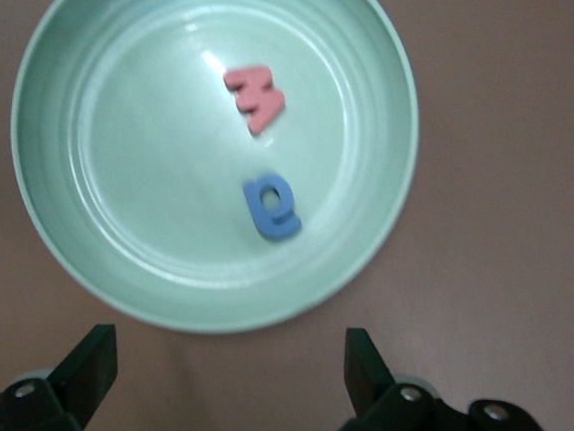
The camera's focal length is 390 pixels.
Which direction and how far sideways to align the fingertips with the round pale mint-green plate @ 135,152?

The horizontal offset in the image from the tool tip to the round pale mint-green plate @ 135,152 is 54 mm to the left.

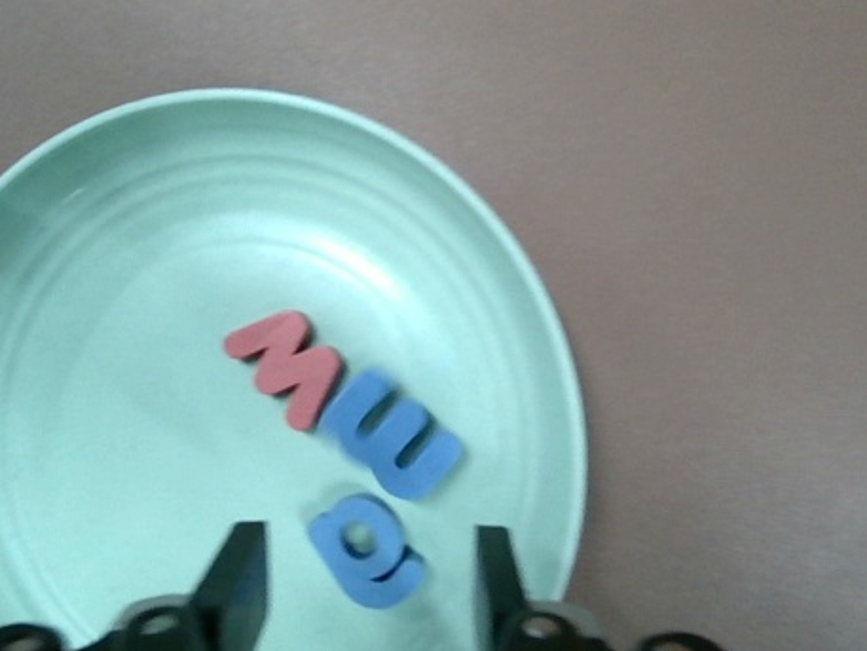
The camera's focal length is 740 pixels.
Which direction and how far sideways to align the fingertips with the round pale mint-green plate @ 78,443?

The horizontal offset in the image from the tool tip to the round pale mint-green plate @ 78,443 is 94 mm to the left.

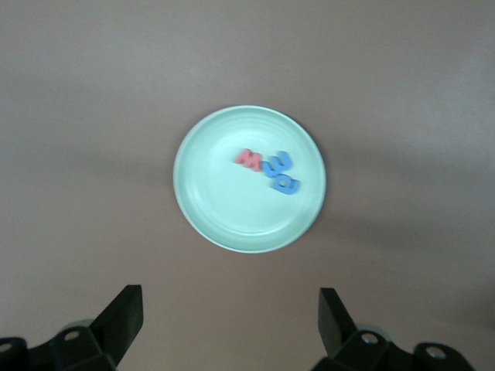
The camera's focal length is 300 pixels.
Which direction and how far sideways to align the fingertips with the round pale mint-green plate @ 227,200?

The horizontal offset in the image from the tool tip to the round pale mint-green plate @ 227,200 is 22 mm to the left.

